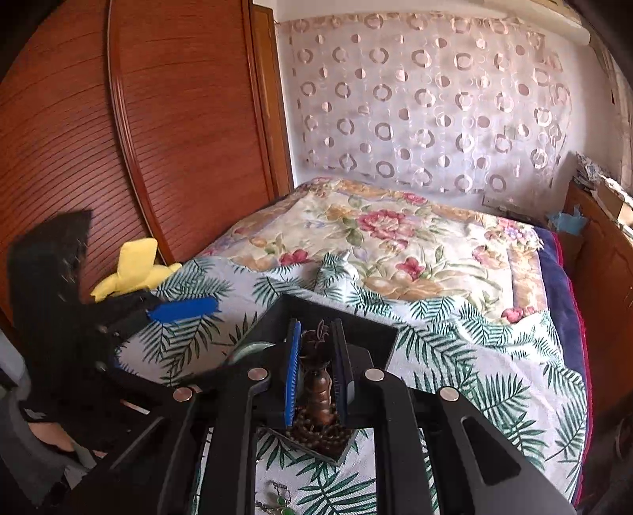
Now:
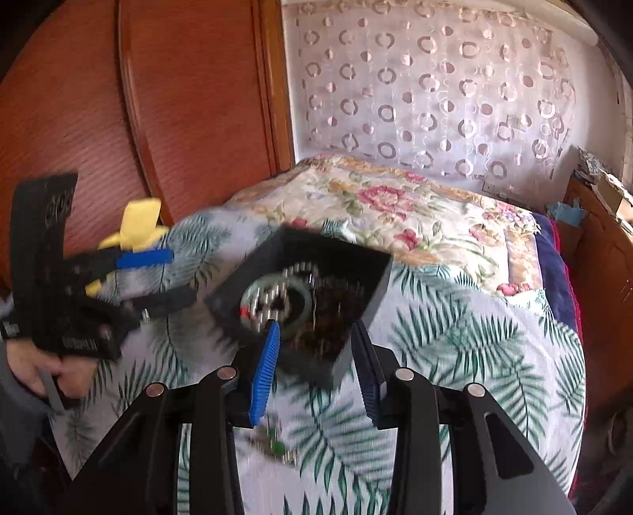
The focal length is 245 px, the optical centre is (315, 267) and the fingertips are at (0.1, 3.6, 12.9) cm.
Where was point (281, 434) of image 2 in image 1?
[290, 502]
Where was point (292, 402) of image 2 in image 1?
[300, 474]
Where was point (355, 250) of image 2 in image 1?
[360, 323]
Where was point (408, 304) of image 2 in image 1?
[413, 370]
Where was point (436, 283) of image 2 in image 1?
[441, 345]
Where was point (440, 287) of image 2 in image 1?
[445, 348]
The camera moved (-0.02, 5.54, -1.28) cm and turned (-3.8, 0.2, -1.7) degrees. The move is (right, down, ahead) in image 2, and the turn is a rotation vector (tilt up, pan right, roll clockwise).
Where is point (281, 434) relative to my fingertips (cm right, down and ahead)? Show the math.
Match in image 1: (290, 502)
Lens distortion: too large to triangulate
Estimated depth ≈ 15.6 cm
Right of the camera ≈ -2.7 cm
Down from the camera ≈ 13.0 cm
Offset = (right, down, depth) - fingertips = (-2.7, 13.0, 15.6) - (0.1, 3.6, 12.9) = (-2.8, 9.4, 2.7) cm
Between the fingers? no
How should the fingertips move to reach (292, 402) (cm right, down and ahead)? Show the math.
Match in image 1: (300, 474)
Lens distortion: too large to triangulate
Estimated depth ≈ 17.6 cm
Right of the camera ≈ -1.8 cm
Down from the camera ≈ 11.0 cm
Offset = (right, down, depth) - fingertips = (-1.8, 11.0, 17.6) - (0.1, 3.6, 12.9) = (-1.9, 7.4, 4.7) cm
Between the fingers? no
